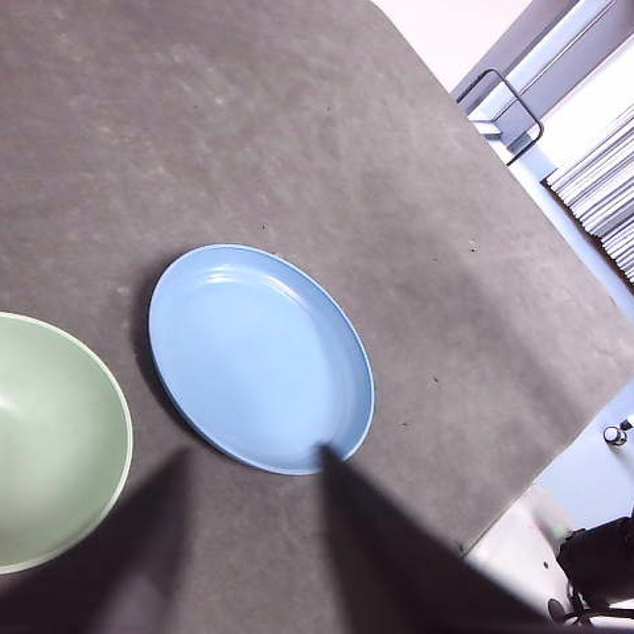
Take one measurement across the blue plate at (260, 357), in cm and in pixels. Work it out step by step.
Actual size ≈ 17.9 cm
Edge pixels: (189, 252), (318, 446)
Apparent size = √((318 − 189)² + (446 − 252)²) = 233 px
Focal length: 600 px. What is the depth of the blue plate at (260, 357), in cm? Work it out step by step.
Distance from the camera = focal length × actual size / apparent size = 600 × 17.9 / 233 = 46.1 cm
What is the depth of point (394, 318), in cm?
61.0
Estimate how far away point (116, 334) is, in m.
0.43
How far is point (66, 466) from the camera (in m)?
0.34
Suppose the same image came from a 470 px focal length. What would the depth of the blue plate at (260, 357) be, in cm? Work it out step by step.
Distance from the camera = focal length × actual size / apparent size = 470 × 17.9 / 233 = 36.1 cm
